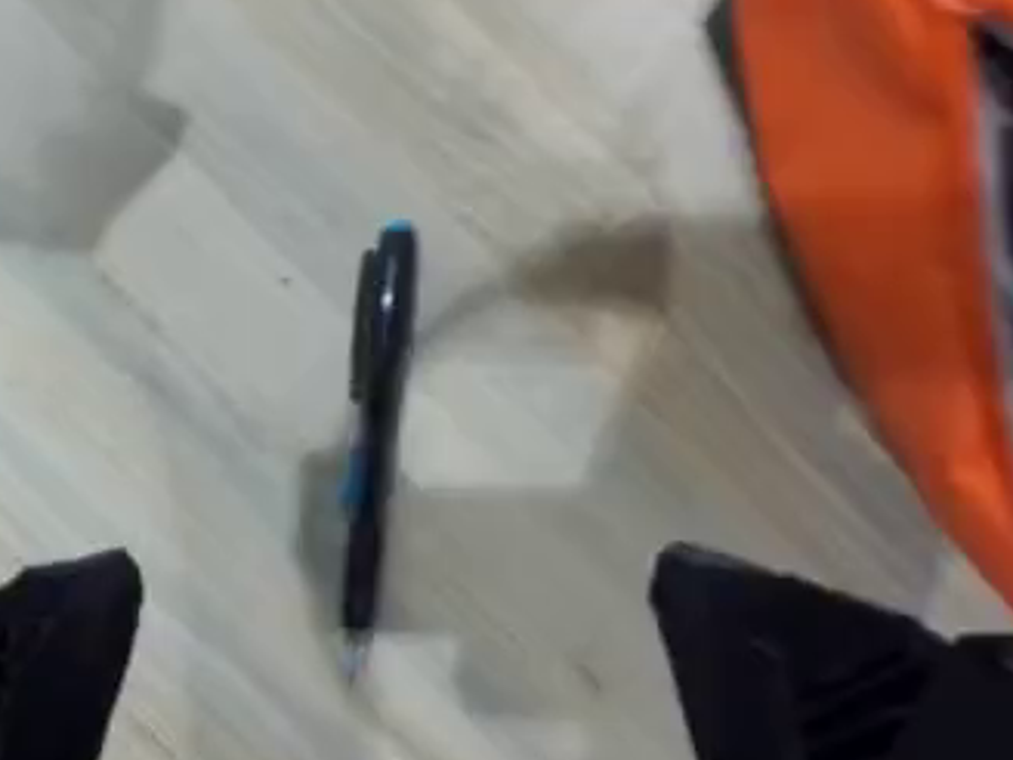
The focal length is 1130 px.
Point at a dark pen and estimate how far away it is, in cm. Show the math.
Location: (384, 304)
Opposite edges: (356, 678), (391, 222)
Size in pixels = √((391 − 356)² + (678 − 222)²) = 457 px
True size ≈ 14.9 cm
Distance = focal length × true size / size in pixels = 1130 × 14.9 / 457 = 36.8 cm
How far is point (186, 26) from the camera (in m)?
0.348
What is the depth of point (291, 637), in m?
0.382
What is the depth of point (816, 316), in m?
0.328
